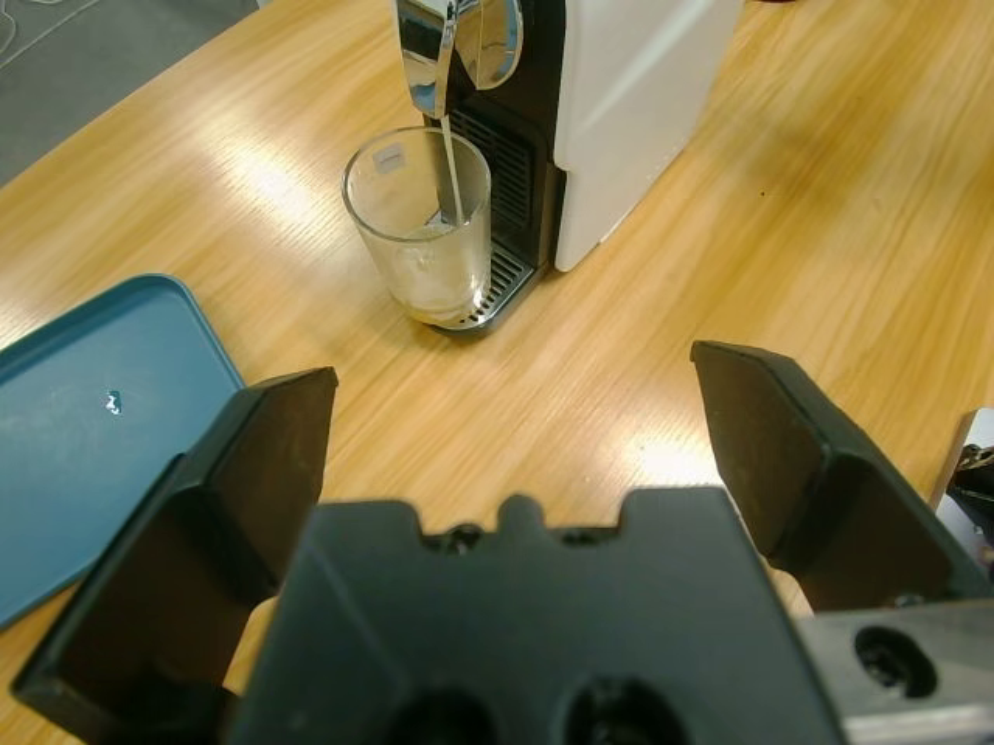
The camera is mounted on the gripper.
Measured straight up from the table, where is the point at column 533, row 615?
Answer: 0.233 m
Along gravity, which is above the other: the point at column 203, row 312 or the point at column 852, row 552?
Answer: The point at column 852, row 552
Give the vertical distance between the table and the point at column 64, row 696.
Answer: 0.224 m
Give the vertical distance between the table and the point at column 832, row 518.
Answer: 0.205 m
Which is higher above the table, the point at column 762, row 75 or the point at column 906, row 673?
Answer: The point at column 906, row 673
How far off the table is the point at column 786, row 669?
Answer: 0.236 m
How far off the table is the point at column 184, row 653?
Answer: 0.204 m
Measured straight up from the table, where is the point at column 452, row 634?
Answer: 0.233 m
